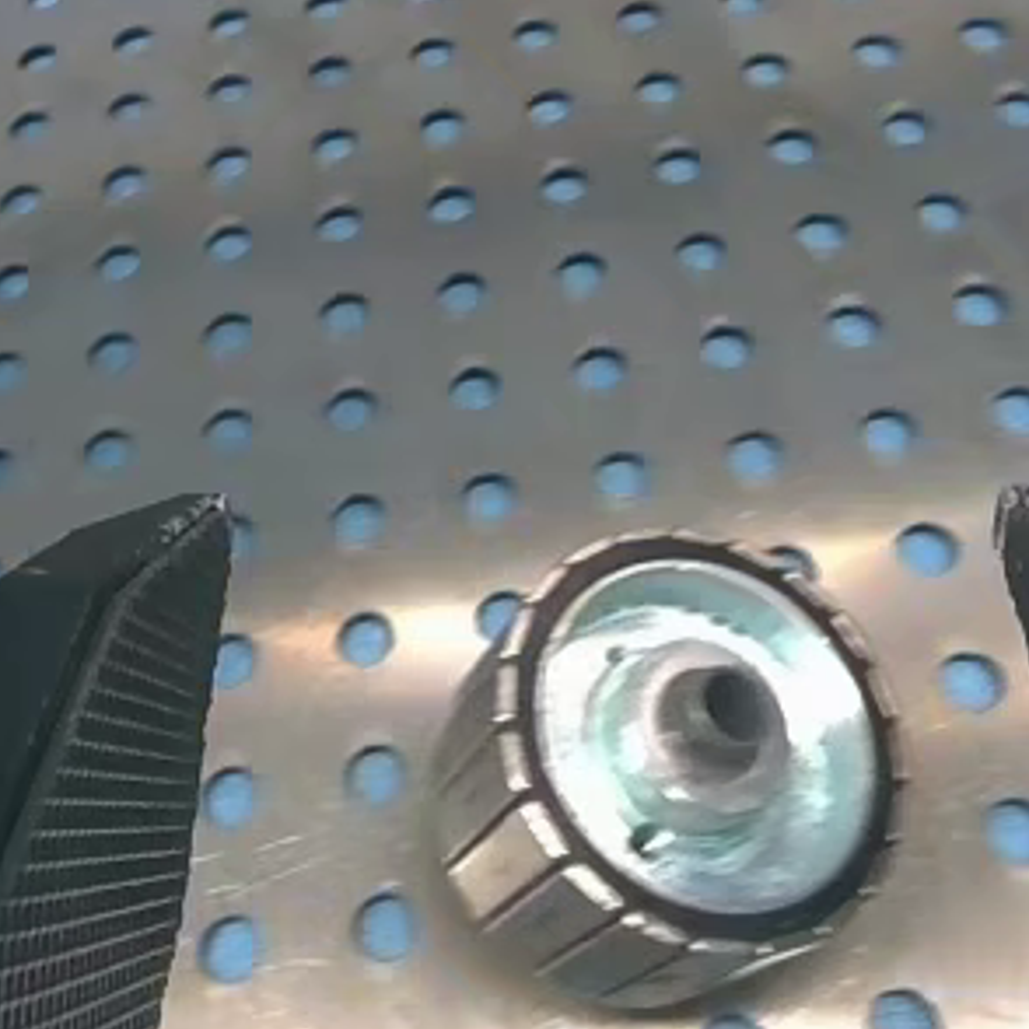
Prompt: how wide the ridged silver metal roller at [666, 750] is? (Unit: inches)
Response: approx. 1.8 inches

Prompt: From this vantage point, how far off is the ridged silver metal roller at [666, 750]? (Unit: inches)
Response: approx. 5.9 inches

